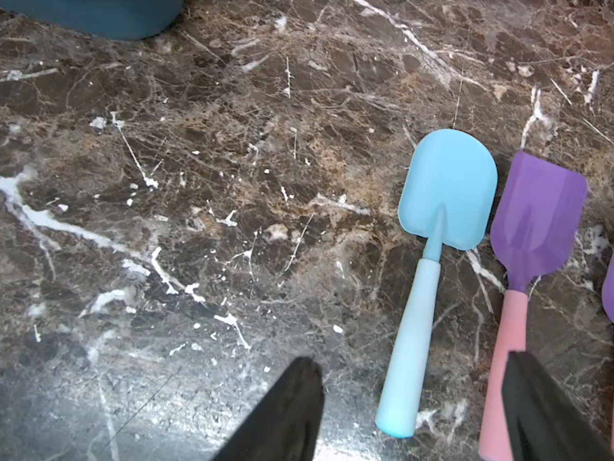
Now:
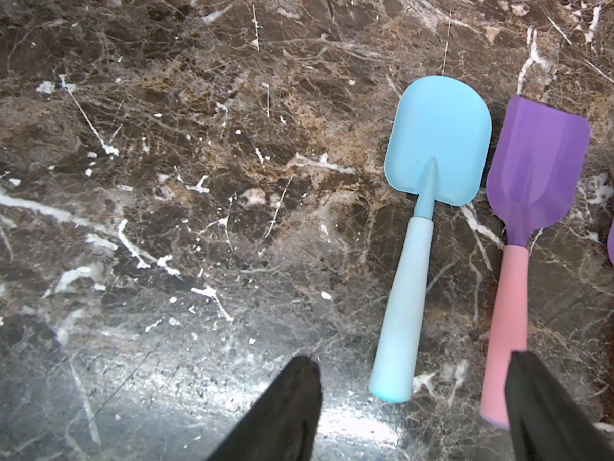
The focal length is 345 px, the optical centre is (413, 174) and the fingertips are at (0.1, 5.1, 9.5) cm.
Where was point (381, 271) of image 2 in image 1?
[390, 308]
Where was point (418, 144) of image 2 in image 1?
[429, 190]
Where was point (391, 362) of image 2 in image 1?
[397, 396]
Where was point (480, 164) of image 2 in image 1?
[486, 211]
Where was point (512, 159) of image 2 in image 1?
[514, 208]
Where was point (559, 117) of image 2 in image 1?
[559, 171]
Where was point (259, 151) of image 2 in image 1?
[284, 189]
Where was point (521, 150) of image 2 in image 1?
[523, 200]
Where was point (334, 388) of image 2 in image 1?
[340, 419]
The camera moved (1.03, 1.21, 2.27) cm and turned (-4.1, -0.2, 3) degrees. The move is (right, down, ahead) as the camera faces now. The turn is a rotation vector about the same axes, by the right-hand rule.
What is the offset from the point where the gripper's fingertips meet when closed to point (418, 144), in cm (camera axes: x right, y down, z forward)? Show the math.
Same point in image 1: (429, 190)
Lens distortion: small, but non-square pixels can throw off triangulation
Estimated depth ≈ 24.7 cm
Right of the camera ≈ 0.3 cm
Down from the camera ≈ -2.0 cm
From the fingertips = (right, down, depth) - fingertips = (0.3, -2.0, 24.7) - (0.1, 5.1, 9.5) = (0.2, -7.1, 15.2) cm
Between the fingers? no
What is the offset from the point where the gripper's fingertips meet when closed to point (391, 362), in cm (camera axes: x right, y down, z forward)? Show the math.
Same point in image 1: (397, 396)
Lens distortion: small
With the camera's turn undone = (397, 396) rotated by (4.1, 0.2, -3) degrees = (409, 363)
Parallax in x = 409 - 391 = 18 px
Pixels from centre = 409 - 413 = -4 px
Depth = (focal length · move right - pixels from centre · move ahead) / parallax = (345 · 1.03 - (-4) · 2.27) / 18 = (355.35 - (-9.08)) / 18 = 364.43 / 18 = 20.2 cm
Right of the camera ≈ -1.3 cm
Down from the camera ≈ 10.3 cm
From the fingertips = (right, down, depth) - fingertips = (-1.3, 10.3, 20.2) - (0.1, 5.1, 9.5) = (-1.4, 5.2, 10.7) cm
Between the fingers? no
